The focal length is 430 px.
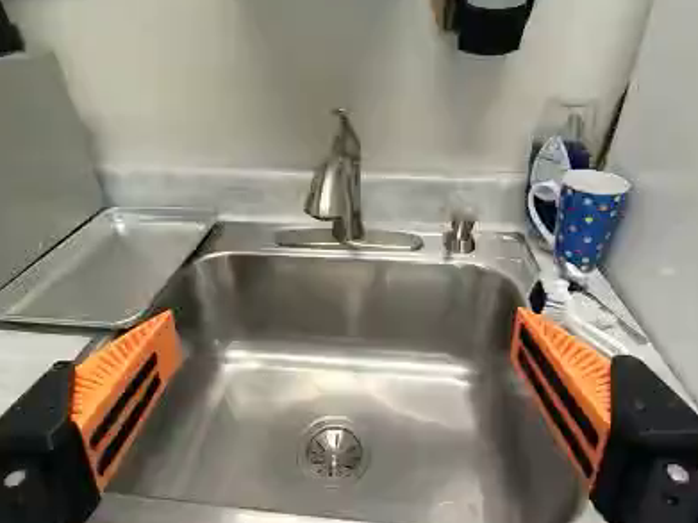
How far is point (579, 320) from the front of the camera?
55.0cm

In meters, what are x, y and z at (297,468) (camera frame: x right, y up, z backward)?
(-0.076, -0.299, -0.641)

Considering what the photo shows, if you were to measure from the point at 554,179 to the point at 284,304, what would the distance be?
0.497 m

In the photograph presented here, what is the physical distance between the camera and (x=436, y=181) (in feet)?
2.500

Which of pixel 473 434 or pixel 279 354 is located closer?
pixel 473 434

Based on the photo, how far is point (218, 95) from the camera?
0.726 meters

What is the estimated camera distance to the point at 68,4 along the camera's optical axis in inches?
25.69

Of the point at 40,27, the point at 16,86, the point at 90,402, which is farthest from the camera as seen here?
the point at 40,27

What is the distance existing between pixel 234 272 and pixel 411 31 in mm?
496

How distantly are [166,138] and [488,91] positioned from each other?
58.5 cm

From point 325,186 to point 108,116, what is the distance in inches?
21.00

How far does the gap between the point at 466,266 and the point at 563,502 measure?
1.142ft

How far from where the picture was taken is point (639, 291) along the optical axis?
0.580m

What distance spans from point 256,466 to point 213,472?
0.060 meters

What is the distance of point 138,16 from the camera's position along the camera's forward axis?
0.659m

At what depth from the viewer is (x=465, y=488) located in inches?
24.15

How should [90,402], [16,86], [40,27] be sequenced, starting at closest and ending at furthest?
[90,402], [16,86], [40,27]

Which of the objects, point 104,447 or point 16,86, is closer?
point 104,447

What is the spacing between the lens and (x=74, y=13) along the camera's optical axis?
0.660 metres

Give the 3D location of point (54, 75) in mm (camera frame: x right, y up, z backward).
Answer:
(-470, 296, -638)

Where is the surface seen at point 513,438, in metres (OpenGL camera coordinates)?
(0.218, -0.234, -0.592)

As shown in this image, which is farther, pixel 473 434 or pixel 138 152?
pixel 138 152

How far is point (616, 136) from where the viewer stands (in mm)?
645
